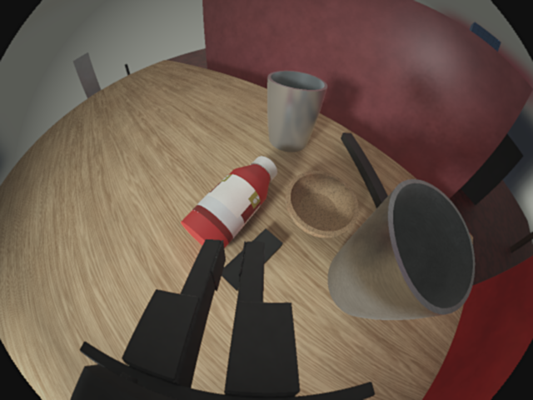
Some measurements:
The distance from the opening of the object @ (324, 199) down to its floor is 20 millimetres.
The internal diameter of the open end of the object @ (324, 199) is 73 millimetres.
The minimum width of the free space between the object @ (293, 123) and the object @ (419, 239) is 139 millimetres.
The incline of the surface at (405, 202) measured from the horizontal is 90 degrees.
